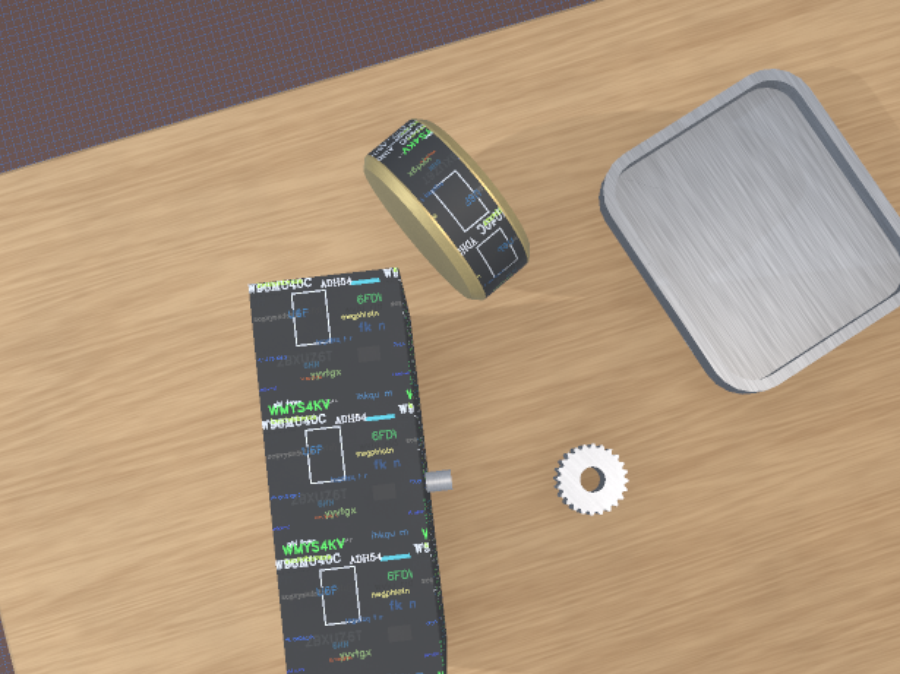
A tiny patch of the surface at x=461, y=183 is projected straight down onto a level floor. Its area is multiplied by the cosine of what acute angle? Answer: 3 deg
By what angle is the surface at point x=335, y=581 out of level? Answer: 0 deg
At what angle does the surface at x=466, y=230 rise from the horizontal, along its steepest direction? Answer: 26 deg
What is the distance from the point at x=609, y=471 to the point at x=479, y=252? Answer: 12 cm
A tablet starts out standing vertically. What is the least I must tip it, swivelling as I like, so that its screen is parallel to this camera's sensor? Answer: 83 deg
